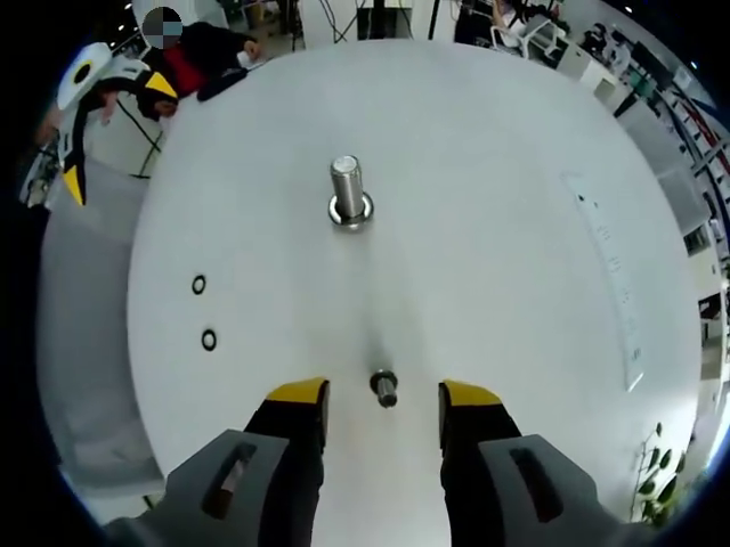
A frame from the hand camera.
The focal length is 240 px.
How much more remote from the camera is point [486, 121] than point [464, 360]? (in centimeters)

7.6 cm

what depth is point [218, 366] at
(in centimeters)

16.3 cm

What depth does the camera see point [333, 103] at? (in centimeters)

24.8 cm

